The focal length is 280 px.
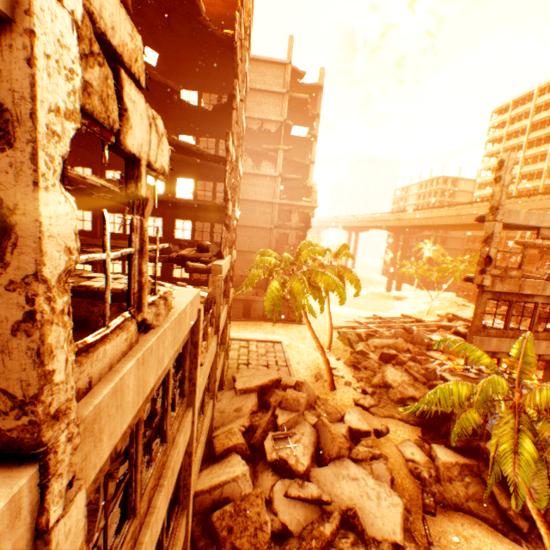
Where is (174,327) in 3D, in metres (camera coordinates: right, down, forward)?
(-1.65, 0.86, 4.49)

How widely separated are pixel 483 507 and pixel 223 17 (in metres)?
29.7

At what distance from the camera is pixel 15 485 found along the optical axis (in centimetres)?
150

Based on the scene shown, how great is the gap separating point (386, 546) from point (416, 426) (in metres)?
8.95

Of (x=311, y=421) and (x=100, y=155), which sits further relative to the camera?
(x=100, y=155)

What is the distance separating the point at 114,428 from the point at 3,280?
73.3 inches

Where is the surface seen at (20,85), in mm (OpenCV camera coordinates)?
(-1200, -892, 1295)

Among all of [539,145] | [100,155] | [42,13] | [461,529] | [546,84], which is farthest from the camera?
[539,145]

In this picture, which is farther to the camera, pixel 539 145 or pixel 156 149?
pixel 539 145

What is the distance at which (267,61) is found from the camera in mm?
31359

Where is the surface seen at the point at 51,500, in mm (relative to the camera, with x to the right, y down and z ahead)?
(-1397, 1413, 1723)

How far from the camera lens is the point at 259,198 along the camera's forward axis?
33.5 meters

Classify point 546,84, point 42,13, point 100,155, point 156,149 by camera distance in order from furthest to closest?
point 546,84 > point 100,155 > point 156,149 > point 42,13

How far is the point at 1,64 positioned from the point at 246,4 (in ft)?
60.1

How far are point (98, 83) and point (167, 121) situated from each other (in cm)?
2056

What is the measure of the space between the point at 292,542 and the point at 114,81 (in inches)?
503

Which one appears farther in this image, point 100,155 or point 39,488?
point 100,155

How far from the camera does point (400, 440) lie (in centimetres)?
1580

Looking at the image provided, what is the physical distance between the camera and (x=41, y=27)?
131cm

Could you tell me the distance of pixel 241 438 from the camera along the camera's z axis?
11812 millimetres

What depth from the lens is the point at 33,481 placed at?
1.60 m

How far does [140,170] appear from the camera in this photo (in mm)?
3111

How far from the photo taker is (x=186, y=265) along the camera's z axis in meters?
12.1
